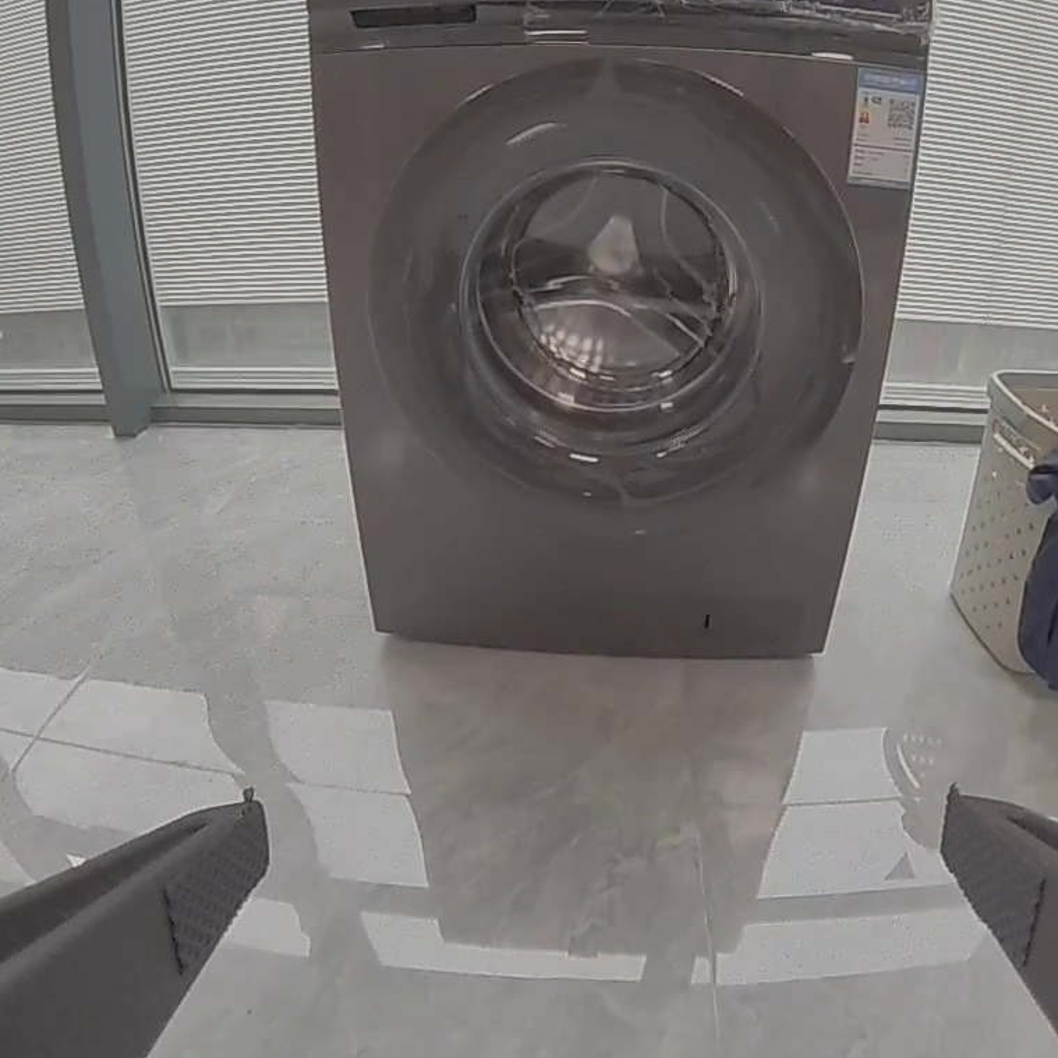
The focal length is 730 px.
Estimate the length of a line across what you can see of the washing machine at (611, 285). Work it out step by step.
Actual span ≈ 57.6 cm
Edge pixels: (328, 278), (896, 294)
Apparent span = √((896 − 328)² + (294 − 278)²) = 568 px
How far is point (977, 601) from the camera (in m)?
0.94
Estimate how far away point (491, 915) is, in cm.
59.3
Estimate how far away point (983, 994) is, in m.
0.50
